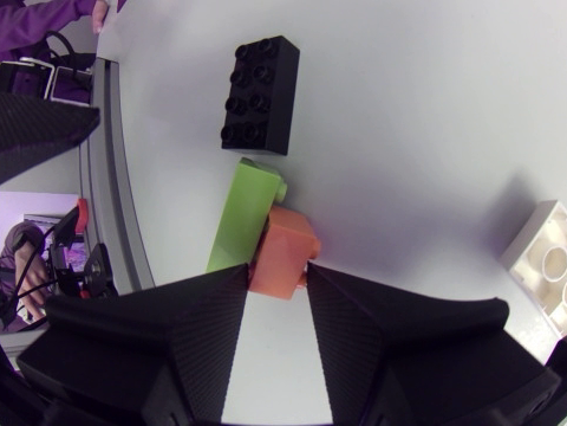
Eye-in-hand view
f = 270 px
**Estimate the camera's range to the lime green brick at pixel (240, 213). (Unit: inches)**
4.5 inches

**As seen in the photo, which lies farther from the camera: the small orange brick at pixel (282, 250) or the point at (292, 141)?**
the point at (292, 141)

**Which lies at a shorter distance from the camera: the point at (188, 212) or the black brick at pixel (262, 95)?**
the black brick at pixel (262, 95)

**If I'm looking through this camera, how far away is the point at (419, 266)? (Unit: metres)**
0.103 metres

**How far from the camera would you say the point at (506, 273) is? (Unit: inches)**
3.2 inches

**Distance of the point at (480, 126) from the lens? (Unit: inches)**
3.4 inches

